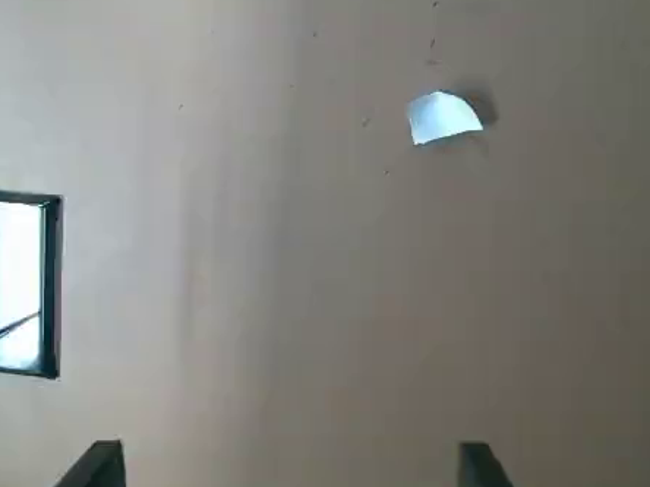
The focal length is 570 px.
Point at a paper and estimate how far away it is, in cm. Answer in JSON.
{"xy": [439, 114], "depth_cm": 56.7}
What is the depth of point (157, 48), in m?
0.576
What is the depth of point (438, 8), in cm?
55.8
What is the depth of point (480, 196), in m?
0.589
